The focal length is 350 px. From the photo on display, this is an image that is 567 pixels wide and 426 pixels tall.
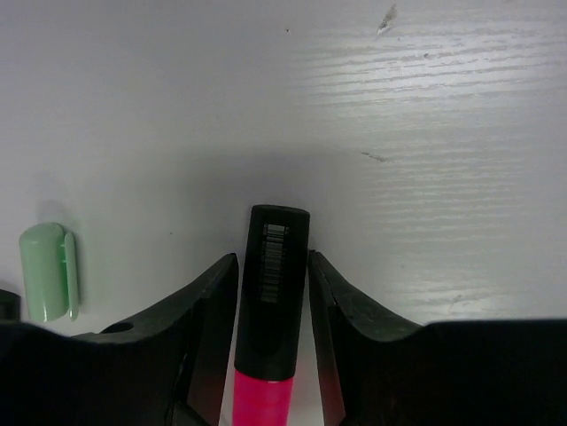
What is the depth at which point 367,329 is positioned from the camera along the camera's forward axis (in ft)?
0.233

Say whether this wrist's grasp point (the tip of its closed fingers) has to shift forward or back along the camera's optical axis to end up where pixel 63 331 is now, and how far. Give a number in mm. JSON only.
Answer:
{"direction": "forward", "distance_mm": 26}

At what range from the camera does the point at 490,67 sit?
129 millimetres

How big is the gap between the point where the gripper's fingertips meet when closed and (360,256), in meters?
0.037

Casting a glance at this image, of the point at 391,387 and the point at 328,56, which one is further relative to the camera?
the point at 328,56

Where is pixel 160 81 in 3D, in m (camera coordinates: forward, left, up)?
(0.144, 0.052, 0.056)

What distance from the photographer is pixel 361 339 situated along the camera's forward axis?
6.1cm

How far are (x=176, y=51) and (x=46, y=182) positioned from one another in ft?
0.279

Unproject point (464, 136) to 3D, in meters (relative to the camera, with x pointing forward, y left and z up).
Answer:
(0.135, -0.070, 0.031)

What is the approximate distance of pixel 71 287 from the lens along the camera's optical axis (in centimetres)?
15.8

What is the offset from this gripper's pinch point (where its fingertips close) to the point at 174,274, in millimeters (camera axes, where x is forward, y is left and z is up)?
(12, 46, -8)

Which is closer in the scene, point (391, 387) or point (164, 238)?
point (391, 387)

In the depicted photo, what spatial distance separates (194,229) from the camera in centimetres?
15.5

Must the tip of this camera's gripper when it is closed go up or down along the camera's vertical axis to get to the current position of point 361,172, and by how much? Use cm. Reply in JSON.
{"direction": "up", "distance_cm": 3.7}

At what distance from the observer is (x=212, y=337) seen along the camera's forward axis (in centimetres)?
9.7

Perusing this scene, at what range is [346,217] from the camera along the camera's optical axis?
5.77 inches

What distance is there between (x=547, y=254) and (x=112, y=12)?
0.202 metres

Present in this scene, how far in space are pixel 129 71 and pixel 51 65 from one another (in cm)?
3.6

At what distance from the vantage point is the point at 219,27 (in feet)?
0.451

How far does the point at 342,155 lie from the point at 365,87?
2.8 centimetres

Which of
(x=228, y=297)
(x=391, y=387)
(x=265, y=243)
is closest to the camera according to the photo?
(x=391, y=387)

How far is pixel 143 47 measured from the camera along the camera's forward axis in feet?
0.467

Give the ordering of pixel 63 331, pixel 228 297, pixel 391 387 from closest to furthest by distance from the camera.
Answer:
1. pixel 391 387
2. pixel 228 297
3. pixel 63 331

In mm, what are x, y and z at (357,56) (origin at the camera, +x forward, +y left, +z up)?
(134, -28, 61)

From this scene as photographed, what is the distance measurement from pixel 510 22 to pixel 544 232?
8.1cm

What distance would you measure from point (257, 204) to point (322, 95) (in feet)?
0.169
